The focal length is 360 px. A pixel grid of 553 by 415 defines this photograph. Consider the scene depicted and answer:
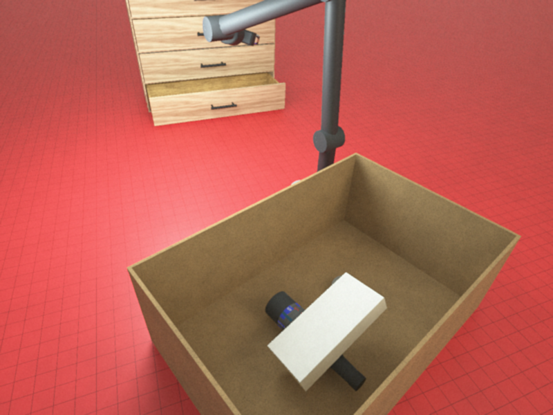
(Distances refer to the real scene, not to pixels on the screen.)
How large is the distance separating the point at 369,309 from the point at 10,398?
2.162 feet

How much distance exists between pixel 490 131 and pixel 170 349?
5.018 feet

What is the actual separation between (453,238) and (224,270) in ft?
1.658

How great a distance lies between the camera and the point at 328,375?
0.691 metres

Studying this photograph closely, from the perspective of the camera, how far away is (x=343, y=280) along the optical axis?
719 millimetres

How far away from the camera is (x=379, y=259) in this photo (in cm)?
93.2

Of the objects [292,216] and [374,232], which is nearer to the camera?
[292,216]

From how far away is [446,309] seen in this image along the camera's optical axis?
2.677ft

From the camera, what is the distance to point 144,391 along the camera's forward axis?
662 millimetres

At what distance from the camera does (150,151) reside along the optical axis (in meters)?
1.323

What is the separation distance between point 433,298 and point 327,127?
51.1 centimetres

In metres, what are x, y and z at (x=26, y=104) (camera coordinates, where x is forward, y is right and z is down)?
(1.616, -1.112, -0.460)

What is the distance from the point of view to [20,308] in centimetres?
79.1

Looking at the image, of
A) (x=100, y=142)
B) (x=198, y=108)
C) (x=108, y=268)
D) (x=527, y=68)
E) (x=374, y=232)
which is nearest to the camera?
(x=108, y=268)

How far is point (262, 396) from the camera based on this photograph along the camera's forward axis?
65.7cm

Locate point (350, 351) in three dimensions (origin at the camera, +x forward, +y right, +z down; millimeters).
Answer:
(730, 149, 290)

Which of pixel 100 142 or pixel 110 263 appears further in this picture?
pixel 100 142
